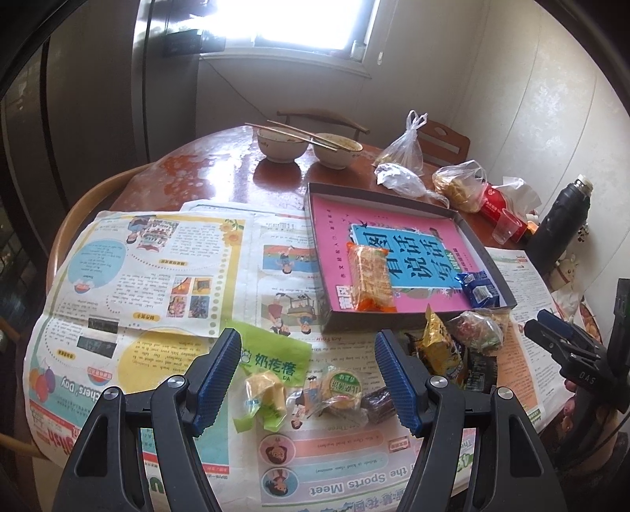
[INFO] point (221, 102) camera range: 39.8 inches
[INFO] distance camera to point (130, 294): 8.1 inches
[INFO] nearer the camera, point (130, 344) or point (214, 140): Point (130, 344)
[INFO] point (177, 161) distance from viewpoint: 16.7 inches
